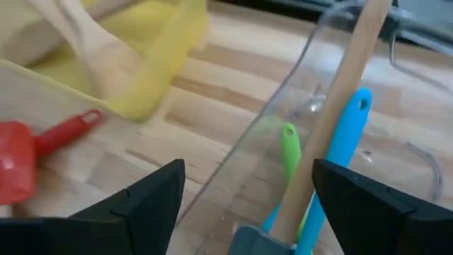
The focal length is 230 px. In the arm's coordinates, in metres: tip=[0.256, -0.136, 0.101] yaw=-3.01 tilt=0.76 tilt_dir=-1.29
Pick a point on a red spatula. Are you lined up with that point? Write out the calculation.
Red spatula: pixel (24, 147)
Where the gripper would land, going straight down: (259, 194)
Offset right in the image ~ -0.231 m
Offset up in the image ~ 0.042 m
Image right, in the arm's axes = (cos(yaw), sin(yaw)) = (cos(-3.01), sin(-3.01)) = (-0.991, -0.131)
Image up, in the arm's axes = (-sin(yaw), cos(yaw)) = (0.131, -0.991)
Move = offset right * image right + offset up * image up = -0.231 * (-0.991, -0.131) + 0.042 * (0.131, -0.991) = (0.234, -0.011) m
New position = tip + move = (0.256, -0.136) + (0.234, -0.011) = (0.490, -0.147) m
Distance to move = sqrt(0.234**2 + (-0.011)**2) = 0.234 m
Lined up (within 0.02 m)? 0.234 >= 0.02, so no
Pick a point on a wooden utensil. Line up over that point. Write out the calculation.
Wooden utensil: pixel (35, 41)
Where the gripper would land, going straight down: (259, 194)
Offset right in the image ~ -0.277 m
Offset up in the image ~ 0.187 m
Image right, in the arm's axes = (cos(yaw), sin(yaw)) = (cos(-3.01), sin(-3.01)) = (-0.991, -0.131)
Image up, in the arm's axes = (-sin(yaw), cos(yaw)) = (0.131, -0.991)
Move = offset right * image right + offset up * image up = -0.277 * (-0.991, -0.131) + 0.187 * (0.131, -0.991) = (0.299, -0.149) m
New position = tip + move = (0.256, -0.136) + (0.299, -0.149) = (0.555, -0.285) m
Distance to move = sqrt(0.299**2 + (-0.149)**2) = 0.334 m
Lined up to begin with (within 0.02 m)? 0.334 >= 0.02, so no
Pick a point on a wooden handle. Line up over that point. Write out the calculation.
Wooden handle: pixel (361, 52)
Where the gripper would land, going straight down: (259, 194)
Offset right in the image ~ 0.064 m
Offset up in the image ~ 0.068 m
Image right, in the arm's axes = (cos(yaw), sin(yaw)) = (cos(-3.01), sin(-3.01)) = (-0.991, -0.131)
Image up, in the arm's axes = (-sin(yaw), cos(yaw)) = (0.131, -0.991)
Move = offset right * image right + offset up * image up = 0.064 * (-0.991, -0.131) + 0.068 * (0.131, -0.991) = (-0.055, -0.076) m
New position = tip + move = (0.256, -0.136) + (-0.055, -0.076) = (0.201, -0.212) m
Distance to move = sqrt((-0.055)**2 + (-0.076)**2) = 0.094 m
Lined up to begin with (within 0.02 m)? 0.094 >= 0.02, so no
